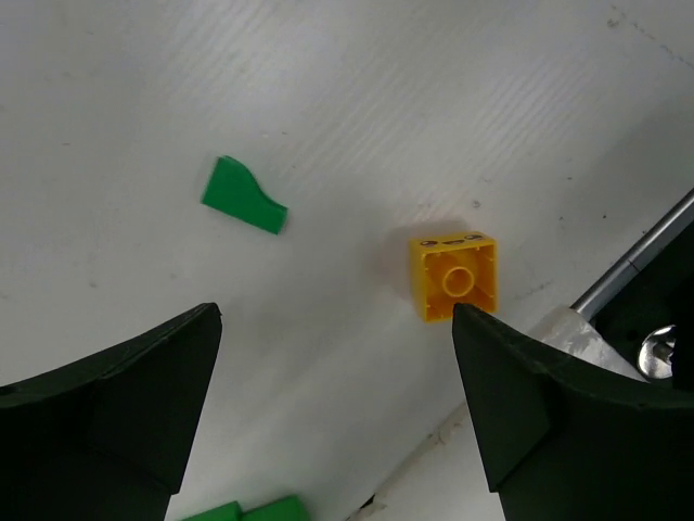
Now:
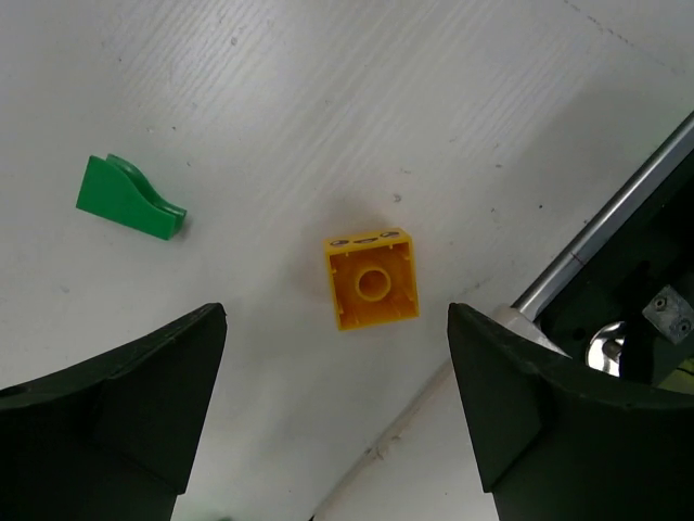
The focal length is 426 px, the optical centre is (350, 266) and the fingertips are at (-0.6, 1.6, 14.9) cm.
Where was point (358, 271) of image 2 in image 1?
[447, 269]
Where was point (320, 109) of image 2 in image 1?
[415, 121]
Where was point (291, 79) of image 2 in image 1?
[391, 93]
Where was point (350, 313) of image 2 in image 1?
[436, 307]
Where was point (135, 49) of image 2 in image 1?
[257, 62]
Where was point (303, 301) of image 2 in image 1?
[386, 294]
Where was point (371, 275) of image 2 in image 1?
[457, 273]
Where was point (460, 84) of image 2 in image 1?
[541, 104]
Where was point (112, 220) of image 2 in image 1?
[229, 214]
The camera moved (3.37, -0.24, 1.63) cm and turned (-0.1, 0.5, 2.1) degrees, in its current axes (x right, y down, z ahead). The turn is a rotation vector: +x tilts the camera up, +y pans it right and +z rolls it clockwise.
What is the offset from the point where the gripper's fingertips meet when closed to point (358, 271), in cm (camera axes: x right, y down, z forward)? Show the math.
In image 1: (447, 269)
Lens distortion: small
Corrected for the turn = (447, 269) rotated by (0.1, -0.5, -2.1) degrees = (443, 265)
Parallax in x = 443 - 358 = 85 px
Pixels from centre = 443 - 350 = 93 px
Depth = (focal length · move right - pixels from centre · move ahead) / parallax = (426 · 3.37 - 93 · 1.63) / 85 = (1435.62 - 151.59) / 85 = 1284.03 / 85 = 15.1 cm
Right of the camera = (x - centre x) · depth / focal length = (358 - 350) · 15.1 / 426 = 0.3 cm
Down from the camera = (y - centre y) · depth / focal length = (271 - 266) · 15.1 / 426 = 0.2 cm
From the fingertips = (right, down, depth) - fingertips = (0.3, 0.2, 15.1) - (-0.6, 1.6, 14.9) = (0.9, -1.4, 0.2) cm
Between the fingers? maybe
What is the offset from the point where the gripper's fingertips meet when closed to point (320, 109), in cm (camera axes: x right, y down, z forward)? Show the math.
In image 1: (415, 121)
Lens distortion: small
Corrected for the turn = (415, 121) rotated by (0.1, -0.5, -2.1) degrees = (406, 118)
Parallax in x = 406 - 320 = 86 px
Pixels from centre = 406 - 350 = 56 px
Depth = (focal length · move right - pixels from centre · move ahead) / parallax = (426 · 3.37 - 56 · 1.63) / 86 = (1435.62 - 91.28) / 86 = 1344.34 / 86 = 15.6 cm
Right of the camera = (x - centre x) · depth / focal length = (320 - 350) · 15.6 / 426 = -1.1 cm
Down from the camera = (y - centre y) · depth / focal length = (109 - 266) · 15.6 / 426 = -5.7 cm
From the fingertips = (right, down, depth) - fingertips = (-1.1, -5.7, 15.6) - (-0.6, 1.6, 14.9) = (-0.5, -7.3, 0.7) cm
Between the fingers? no
